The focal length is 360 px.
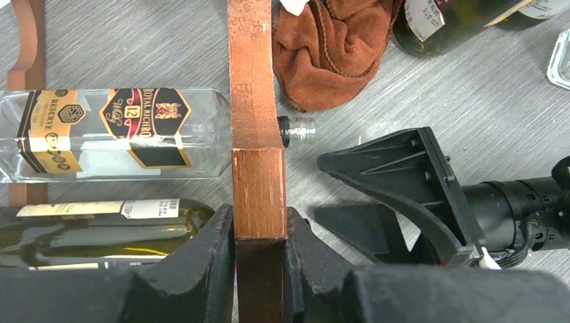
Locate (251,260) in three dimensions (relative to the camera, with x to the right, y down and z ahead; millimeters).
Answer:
(-11, 31, 112)

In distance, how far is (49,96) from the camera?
277mm

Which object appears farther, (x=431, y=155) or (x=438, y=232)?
(x=431, y=155)

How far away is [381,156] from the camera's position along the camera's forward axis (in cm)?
27.8

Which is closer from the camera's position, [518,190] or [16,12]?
[518,190]

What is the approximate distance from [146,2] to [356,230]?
1.014 feet

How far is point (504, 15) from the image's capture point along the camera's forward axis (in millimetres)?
285

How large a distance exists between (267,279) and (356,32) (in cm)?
30.7

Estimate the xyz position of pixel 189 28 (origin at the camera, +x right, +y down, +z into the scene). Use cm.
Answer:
(-9.7, -13.5, 36.1)

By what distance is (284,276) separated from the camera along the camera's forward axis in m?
0.111

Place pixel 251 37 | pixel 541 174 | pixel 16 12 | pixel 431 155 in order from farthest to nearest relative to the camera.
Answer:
pixel 541 174 > pixel 16 12 > pixel 431 155 > pixel 251 37

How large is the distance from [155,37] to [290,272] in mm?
334

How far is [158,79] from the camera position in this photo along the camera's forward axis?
355 millimetres

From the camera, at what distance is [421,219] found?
244 millimetres

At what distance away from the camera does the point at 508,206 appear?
27.1cm

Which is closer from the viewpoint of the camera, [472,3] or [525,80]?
[472,3]

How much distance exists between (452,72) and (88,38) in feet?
1.239

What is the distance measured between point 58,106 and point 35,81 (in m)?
0.090

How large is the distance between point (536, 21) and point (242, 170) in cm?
39.4

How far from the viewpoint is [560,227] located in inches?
10.22

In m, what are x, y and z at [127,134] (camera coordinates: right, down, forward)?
(-0.122, -0.021, 0.270)

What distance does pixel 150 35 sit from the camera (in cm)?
35.6

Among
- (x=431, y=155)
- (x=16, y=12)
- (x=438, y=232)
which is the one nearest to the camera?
(x=438, y=232)
